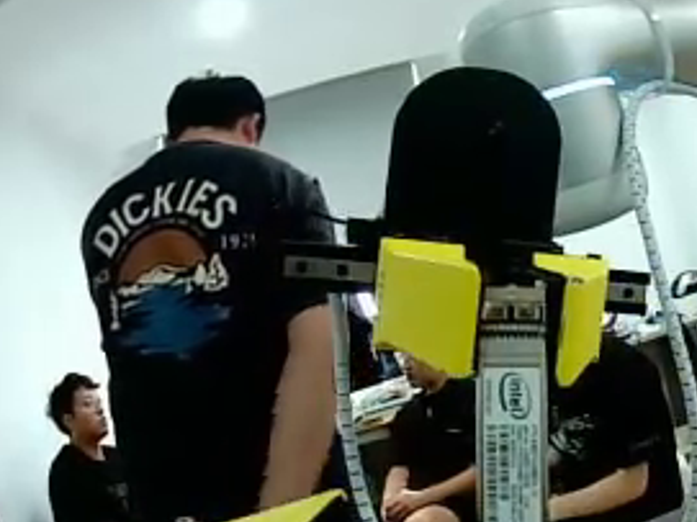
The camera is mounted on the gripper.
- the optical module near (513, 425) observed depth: 0.1 metres.
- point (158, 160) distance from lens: 0.8 metres.
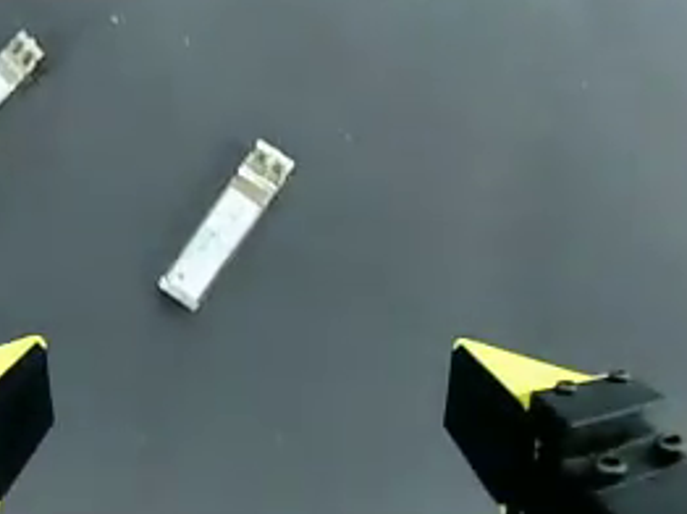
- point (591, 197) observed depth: 0.2 metres.
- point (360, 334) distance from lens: 0.2 metres.
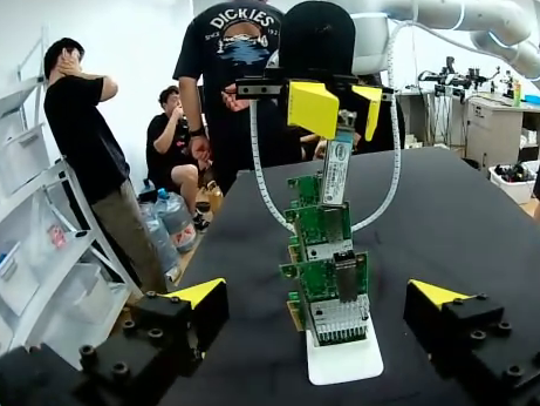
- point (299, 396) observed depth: 0.2 metres.
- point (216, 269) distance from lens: 0.4 metres.
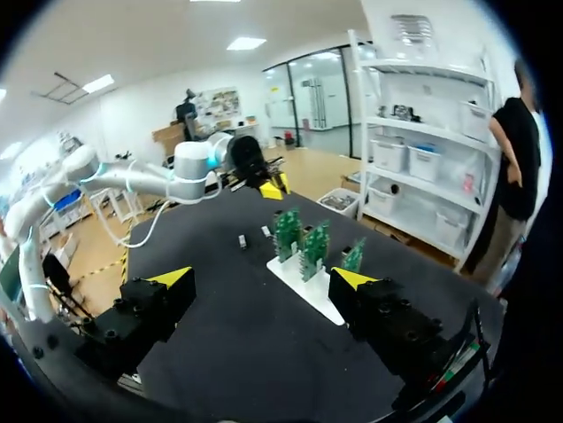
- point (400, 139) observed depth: 1.2 metres.
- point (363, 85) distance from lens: 1.1 metres.
